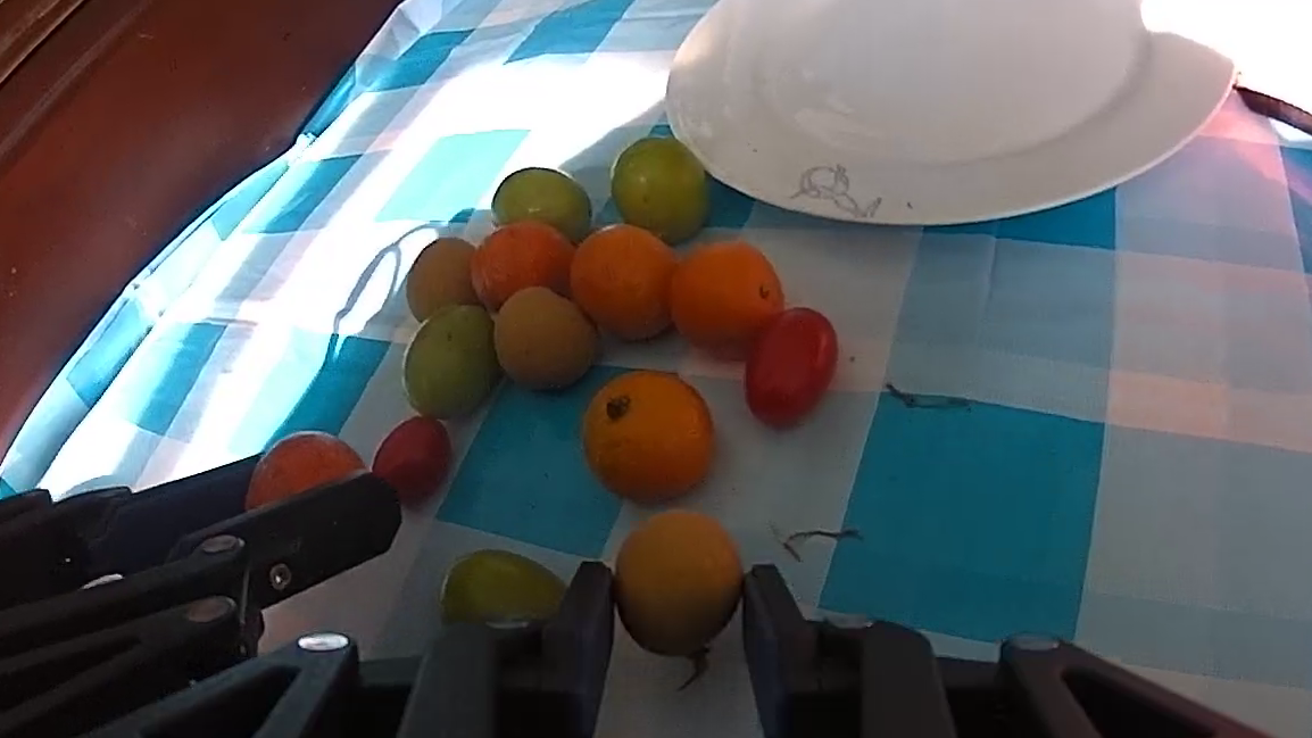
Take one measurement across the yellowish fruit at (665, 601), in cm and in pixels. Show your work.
Physical size: about 2.4 cm
Endpoints: (641, 647), (710, 518)
Size in pixels = sqrt((710 - 641)^2 + (647 - 518)^2) = 146 px
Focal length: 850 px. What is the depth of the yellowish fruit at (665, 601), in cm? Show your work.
Distance = focal length * physical size / size in pixels = 850 * 2.4 / 146 = 14.0 cm
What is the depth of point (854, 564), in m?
0.180
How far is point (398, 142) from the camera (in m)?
0.382
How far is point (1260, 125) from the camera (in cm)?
21.5
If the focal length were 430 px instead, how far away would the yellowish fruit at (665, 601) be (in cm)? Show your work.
Distance = focal length * physical size / size in pixels = 430 * 2.4 / 146 = 7.1 cm
